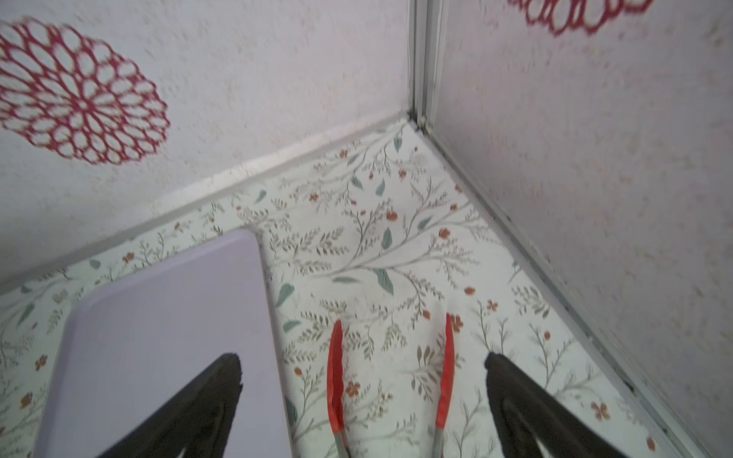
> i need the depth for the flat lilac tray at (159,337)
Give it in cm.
About 32.1 cm
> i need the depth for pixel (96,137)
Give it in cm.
About 34.9 cm
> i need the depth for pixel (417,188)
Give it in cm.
About 38.1 cm
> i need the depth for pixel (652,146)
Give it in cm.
About 19.9 cm
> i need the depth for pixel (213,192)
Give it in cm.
About 45.1 cm
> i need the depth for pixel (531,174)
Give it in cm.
About 32.1 cm
